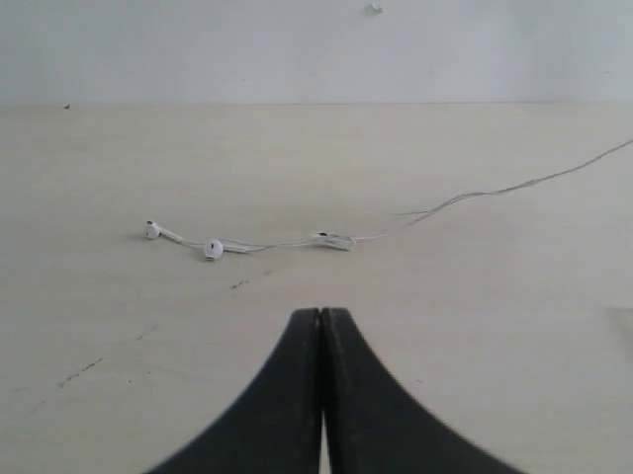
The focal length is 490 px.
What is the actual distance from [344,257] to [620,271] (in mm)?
226

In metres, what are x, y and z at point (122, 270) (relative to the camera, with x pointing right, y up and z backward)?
(-0.152, -0.044, -0.387)

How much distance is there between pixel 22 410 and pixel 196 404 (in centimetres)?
10.1

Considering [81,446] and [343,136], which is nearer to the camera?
[81,446]

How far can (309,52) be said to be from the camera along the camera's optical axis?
631mm

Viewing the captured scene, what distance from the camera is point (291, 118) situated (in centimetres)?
63.4

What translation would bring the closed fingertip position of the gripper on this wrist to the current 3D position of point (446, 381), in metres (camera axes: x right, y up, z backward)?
(0.082, -0.074, -0.191)

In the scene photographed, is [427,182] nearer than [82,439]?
No

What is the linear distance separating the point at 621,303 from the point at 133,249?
388 millimetres

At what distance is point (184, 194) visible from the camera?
0.48m

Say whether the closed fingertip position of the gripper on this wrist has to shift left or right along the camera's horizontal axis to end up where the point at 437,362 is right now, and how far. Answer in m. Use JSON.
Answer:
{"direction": "right", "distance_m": 0.079}

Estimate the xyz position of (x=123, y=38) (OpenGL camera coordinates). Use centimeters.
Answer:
(-23.6, 21.8, -60.4)

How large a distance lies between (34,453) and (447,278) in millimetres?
296

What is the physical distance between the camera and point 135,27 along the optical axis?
59.8 cm

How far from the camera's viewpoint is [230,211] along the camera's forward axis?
45.7 centimetres

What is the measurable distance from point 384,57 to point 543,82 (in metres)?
0.23

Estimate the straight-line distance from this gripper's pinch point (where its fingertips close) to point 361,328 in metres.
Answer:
0.23

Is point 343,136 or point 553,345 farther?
point 343,136

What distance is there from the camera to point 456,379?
31.2 centimetres

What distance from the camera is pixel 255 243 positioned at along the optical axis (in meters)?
0.42

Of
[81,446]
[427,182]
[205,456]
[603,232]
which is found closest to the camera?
[205,456]

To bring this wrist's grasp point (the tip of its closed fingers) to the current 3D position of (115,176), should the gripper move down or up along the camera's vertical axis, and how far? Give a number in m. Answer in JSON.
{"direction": "up", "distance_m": 0.072}

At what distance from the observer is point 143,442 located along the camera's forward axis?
274mm

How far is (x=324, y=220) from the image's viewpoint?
449 millimetres

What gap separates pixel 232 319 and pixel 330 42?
16.28 inches

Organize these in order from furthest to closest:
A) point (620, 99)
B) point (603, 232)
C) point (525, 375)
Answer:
point (620, 99)
point (603, 232)
point (525, 375)

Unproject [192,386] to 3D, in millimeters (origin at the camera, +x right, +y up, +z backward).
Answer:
(-76, -106, -303)
